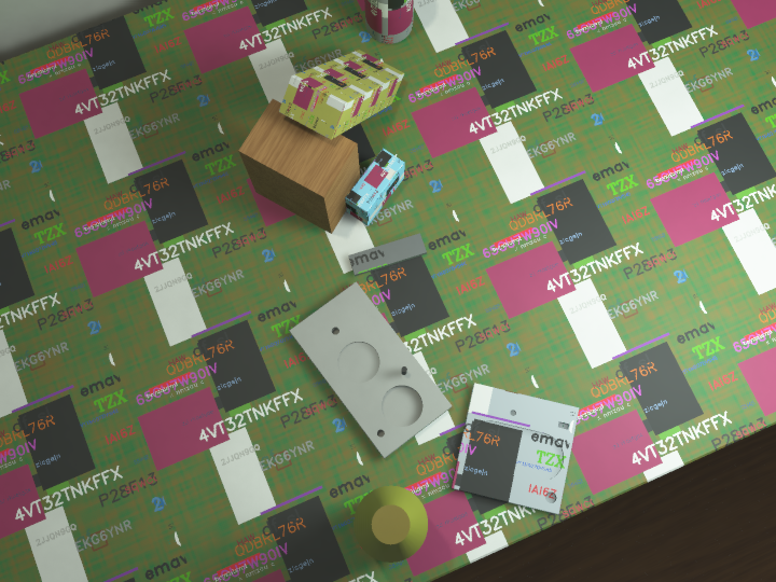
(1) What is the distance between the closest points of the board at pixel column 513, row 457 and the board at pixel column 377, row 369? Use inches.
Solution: 0.7 inches
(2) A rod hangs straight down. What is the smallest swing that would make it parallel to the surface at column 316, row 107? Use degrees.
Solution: 49 deg
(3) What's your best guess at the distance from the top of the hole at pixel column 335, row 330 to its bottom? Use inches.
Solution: 0.4 inches
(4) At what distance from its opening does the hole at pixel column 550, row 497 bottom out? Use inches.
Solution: 0.2 inches
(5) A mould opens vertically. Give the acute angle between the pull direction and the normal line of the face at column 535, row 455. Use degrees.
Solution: 0 deg
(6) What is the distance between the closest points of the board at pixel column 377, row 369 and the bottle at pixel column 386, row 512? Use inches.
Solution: 1.2 inches
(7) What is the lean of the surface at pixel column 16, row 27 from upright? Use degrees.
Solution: 0 deg
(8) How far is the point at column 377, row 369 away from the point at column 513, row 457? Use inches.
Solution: 6.3 inches
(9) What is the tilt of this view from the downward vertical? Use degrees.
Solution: 14 deg
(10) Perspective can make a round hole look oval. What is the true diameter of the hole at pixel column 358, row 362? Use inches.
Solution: 1.7 inches
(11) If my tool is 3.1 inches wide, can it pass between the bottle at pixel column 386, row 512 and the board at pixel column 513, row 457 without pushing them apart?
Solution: nope
